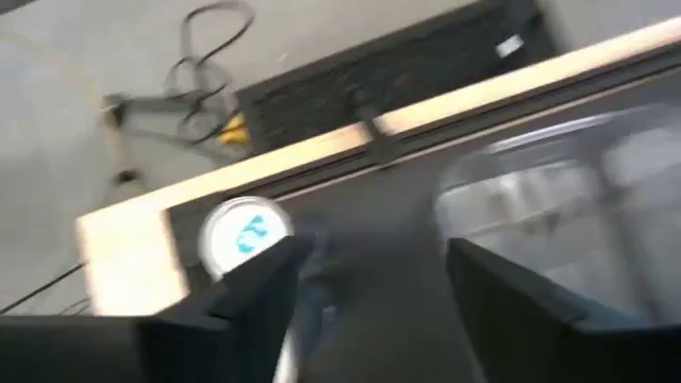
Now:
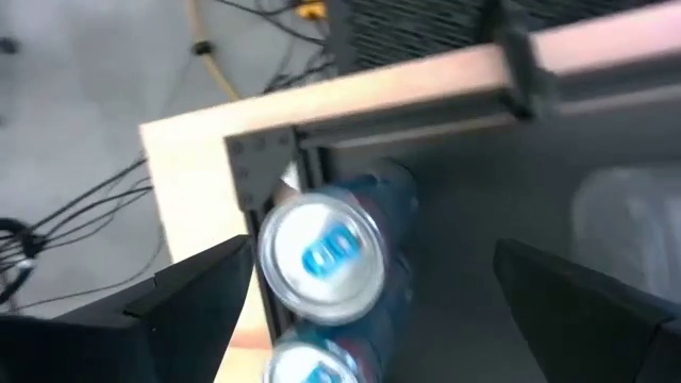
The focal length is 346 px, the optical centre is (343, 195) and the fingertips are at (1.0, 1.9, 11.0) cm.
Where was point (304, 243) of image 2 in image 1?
[238, 232]
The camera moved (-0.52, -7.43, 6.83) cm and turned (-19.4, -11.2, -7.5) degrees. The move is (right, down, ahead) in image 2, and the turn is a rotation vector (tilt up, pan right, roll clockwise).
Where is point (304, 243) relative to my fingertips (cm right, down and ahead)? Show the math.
Same point in image 1: (238, 232)
Lens distortion: small
Corrected for the turn = (238, 232) rotated by (19.4, 11.2, 7.5) degrees = (311, 104)
Disparity in y = 104 - 243 = -139 px
Pixels from centre = 104 - 195 = -91 px
Depth = (focal length * move down - pixels from centre * move ahead) / disparity = (346 * (-7.43) - (-91) * 6.83) / (-139) = (-2570.78 - (-621.53)) / (-139) = -1949.25 / (-139) = 14.0 cm
Right of the camera = (x - centre x) * depth / focal length = (304 - 343) * 14.0 / 346 = -1.6 cm
Down from the camera = (y - centre y) * depth / focal length = (243 - 195) * 14.0 / 346 = 1.9 cm
Offset = (right, down, depth) - fingertips = (-1.6, 1.9, 14.0) - (1.0, 1.9, 11.0) = (-2.6, 0.0, 3.0) cm
Would the fingertips close on that exact spot? no
